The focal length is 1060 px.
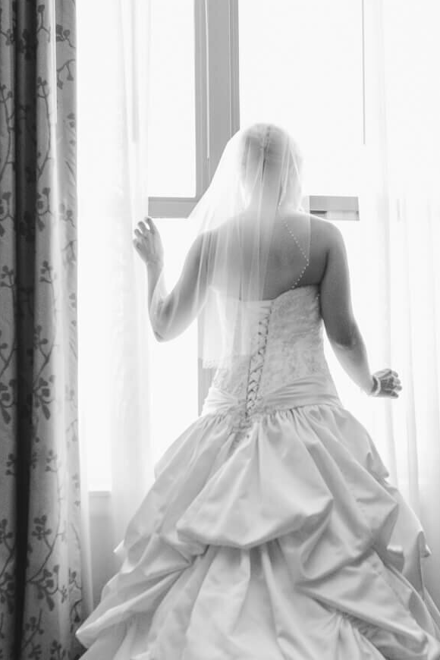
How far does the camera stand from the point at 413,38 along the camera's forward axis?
128 inches

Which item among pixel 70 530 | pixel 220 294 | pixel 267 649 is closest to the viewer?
pixel 267 649

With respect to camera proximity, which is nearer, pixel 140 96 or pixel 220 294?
pixel 220 294

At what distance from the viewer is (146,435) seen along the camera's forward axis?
9.88ft

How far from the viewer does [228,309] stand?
7.90 feet

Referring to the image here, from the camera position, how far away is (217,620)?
2.02 m

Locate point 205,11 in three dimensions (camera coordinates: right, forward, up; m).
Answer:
(-0.04, 3.42, 1.00)

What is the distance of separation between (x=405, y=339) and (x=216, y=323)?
3.05 feet

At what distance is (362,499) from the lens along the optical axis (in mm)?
2231

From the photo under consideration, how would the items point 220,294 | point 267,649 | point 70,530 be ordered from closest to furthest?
point 267,649, point 220,294, point 70,530

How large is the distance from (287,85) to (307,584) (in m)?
1.84

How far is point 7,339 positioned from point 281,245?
849 millimetres

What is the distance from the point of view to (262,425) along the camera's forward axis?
7.66 feet

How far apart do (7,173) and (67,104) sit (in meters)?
0.27

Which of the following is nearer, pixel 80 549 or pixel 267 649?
pixel 267 649

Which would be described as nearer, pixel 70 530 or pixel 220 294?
pixel 220 294

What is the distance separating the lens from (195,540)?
7.10 feet

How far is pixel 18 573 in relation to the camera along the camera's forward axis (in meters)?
2.81

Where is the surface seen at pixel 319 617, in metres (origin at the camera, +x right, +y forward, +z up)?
(0.19, 2.06, -0.56)

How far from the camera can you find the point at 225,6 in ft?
11.3

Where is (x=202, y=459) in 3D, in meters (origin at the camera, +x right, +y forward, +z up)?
(-0.04, 2.32, -0.28)

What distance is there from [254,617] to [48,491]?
90 cm

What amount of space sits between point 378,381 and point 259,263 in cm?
45
